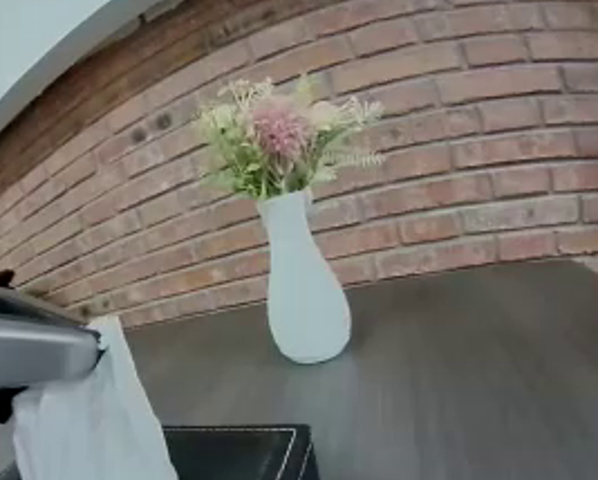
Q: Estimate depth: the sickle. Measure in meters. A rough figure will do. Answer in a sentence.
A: This image doesn't seem to have a sickle in it.
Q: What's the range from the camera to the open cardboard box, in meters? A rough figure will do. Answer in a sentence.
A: I can't tell, because I don't see any open cardboard box.
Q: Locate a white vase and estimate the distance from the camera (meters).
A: column 303, row 301, 0.40 m
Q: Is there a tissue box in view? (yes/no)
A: yes
